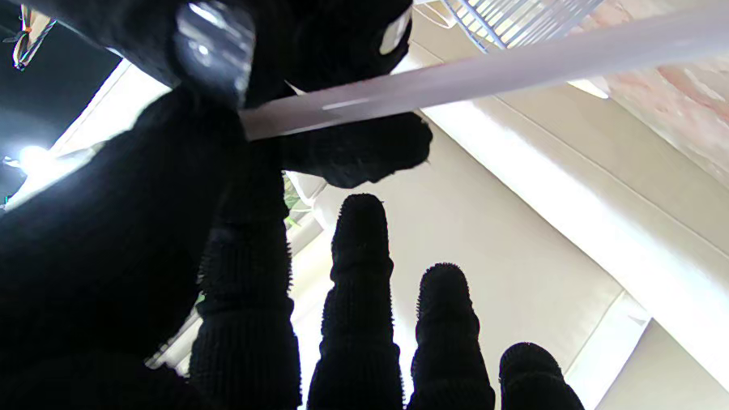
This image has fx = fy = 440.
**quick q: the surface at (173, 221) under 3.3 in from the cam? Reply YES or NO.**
YES

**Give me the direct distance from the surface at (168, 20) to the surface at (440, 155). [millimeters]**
552 mm

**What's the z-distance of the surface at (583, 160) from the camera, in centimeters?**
51.1 cm

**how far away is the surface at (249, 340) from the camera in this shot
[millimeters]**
101 mm

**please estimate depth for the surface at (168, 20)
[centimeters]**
7.2 cm

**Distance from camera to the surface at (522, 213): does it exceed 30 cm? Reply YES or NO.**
YES

